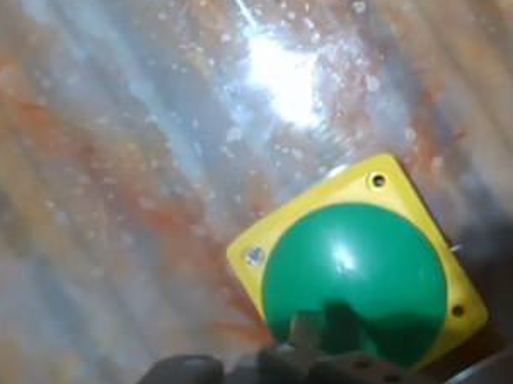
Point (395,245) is 87 millimetres above the table.
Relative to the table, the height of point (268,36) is 0 millimetres.
